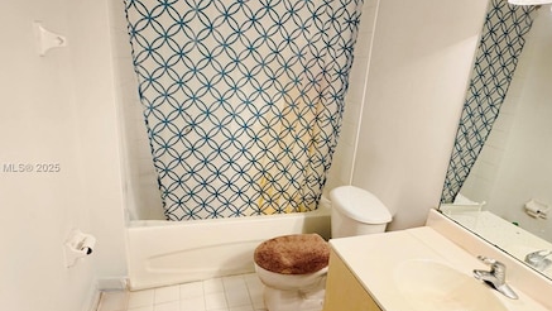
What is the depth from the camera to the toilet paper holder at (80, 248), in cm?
138.9
